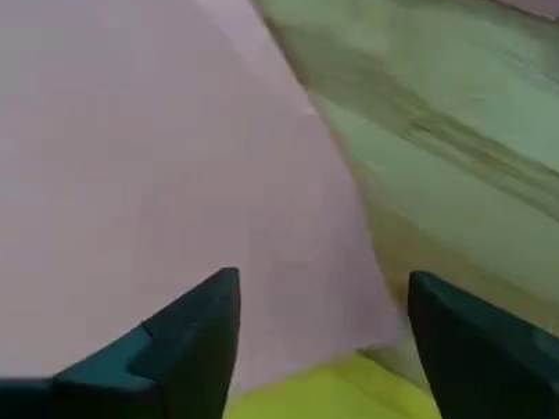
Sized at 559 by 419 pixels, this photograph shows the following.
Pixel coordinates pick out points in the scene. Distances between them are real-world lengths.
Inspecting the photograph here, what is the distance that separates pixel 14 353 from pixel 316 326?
0.121 metres

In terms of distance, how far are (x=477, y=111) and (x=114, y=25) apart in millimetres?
101

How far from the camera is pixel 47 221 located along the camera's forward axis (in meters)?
0.152

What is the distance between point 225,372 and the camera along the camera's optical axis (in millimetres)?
87

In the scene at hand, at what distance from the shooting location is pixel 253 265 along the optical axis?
0.130 meters

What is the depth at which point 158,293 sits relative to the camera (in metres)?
0.143

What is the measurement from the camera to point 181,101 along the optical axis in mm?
127

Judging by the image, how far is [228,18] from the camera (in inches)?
4.63

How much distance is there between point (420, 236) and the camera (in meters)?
0.112

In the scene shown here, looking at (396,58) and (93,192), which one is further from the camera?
(93,192)

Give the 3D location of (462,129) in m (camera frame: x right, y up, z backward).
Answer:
(0.042, 0.018, -0.103)

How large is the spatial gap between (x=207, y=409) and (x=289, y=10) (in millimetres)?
91

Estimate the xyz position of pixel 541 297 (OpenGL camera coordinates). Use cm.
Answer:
(6.3, -2.1, -10.6)

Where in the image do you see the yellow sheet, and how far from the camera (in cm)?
[314,412], 13.3 cm

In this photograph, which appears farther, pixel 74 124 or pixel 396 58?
pixel 74 124

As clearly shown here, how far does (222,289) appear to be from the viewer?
9.1cm

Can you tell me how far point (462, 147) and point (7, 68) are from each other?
13.9 centimetres
